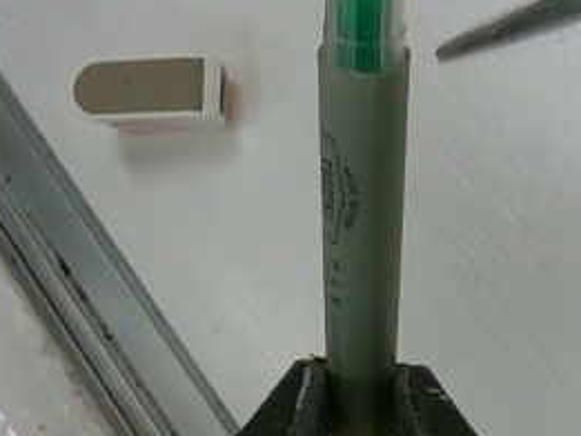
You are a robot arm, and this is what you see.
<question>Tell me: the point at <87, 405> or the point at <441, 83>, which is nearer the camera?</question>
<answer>The point at <441, 83>.</answer>
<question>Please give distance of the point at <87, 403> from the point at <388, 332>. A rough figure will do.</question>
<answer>Around 12 inches.</answer>
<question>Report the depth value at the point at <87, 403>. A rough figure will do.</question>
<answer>Around 16 inches.</answer>
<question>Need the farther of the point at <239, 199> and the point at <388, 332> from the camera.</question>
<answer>The point at <239, 199>.</answer>
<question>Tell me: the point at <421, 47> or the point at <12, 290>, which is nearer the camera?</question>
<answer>The point at <421, 47>.</answer>
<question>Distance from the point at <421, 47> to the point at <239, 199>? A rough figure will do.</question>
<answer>Around 4 inches.</answer>
